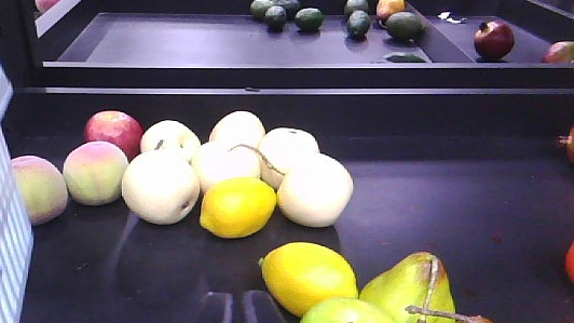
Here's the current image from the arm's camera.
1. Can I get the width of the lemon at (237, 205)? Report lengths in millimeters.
81 mm
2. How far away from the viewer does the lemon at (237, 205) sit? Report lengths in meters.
0.559 m
